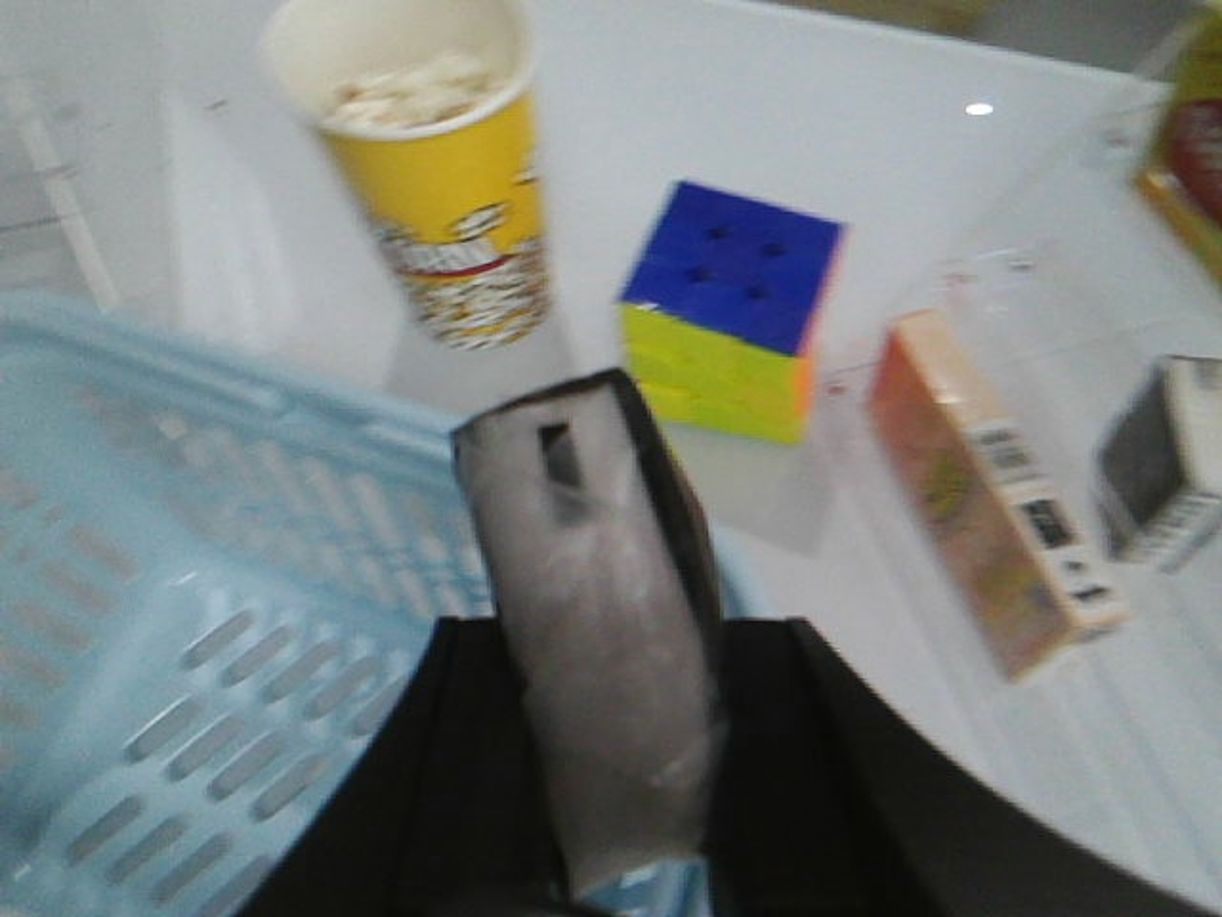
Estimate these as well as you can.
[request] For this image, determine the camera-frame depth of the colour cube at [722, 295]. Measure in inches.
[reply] 17.4 inches
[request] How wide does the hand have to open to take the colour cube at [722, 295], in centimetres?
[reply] 8.9 centimetres
